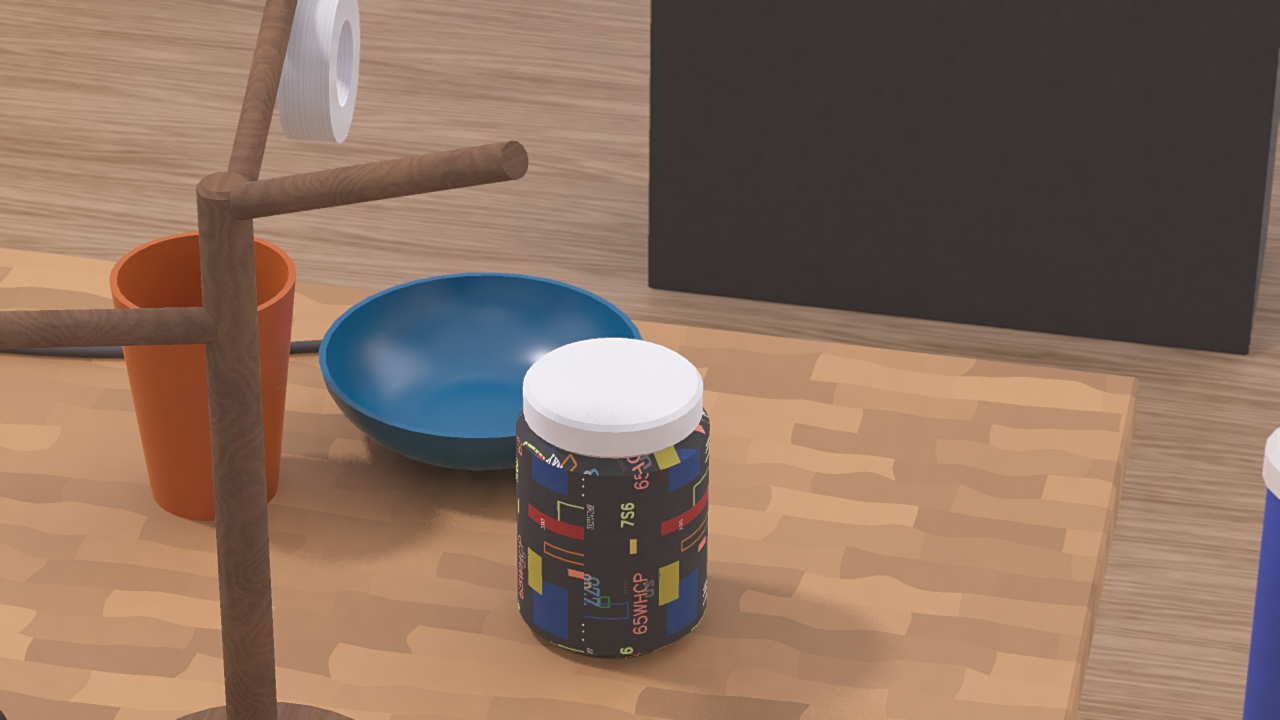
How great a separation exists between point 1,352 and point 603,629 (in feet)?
1.194

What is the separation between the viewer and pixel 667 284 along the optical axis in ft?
11.195

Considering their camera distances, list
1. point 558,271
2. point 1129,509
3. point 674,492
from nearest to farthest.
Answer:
point 674,492, point 1129,509, point 558,271

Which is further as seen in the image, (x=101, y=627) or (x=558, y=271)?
(x=558, y=271)

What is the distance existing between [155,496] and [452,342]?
16.6 cm

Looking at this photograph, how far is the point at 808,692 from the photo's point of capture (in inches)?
60.07

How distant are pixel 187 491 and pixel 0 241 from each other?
6.281ft

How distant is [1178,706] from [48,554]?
1445 mm

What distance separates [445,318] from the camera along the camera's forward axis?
173.4cm

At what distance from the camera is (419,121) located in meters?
3.698

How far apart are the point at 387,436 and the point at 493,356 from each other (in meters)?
0.113

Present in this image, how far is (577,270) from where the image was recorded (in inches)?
135.85

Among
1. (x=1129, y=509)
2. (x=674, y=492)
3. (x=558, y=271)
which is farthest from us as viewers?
(x=558, y=271)

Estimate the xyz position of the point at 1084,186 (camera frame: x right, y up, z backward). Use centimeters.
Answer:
(37.5, 14.7, -327.7)

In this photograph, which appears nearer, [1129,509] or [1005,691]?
[1005,691]

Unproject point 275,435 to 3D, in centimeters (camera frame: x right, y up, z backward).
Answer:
(-15.3, -3.2, -162.5)

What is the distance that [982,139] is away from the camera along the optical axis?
10.747 feet

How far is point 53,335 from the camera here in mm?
1309

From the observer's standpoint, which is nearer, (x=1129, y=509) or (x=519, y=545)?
(x=519, y=545)

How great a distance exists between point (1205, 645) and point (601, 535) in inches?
59.92

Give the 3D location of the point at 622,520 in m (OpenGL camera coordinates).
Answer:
(-0.007, -0.062, -1.504)

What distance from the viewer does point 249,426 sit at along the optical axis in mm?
1355

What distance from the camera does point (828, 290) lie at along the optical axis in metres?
3.381
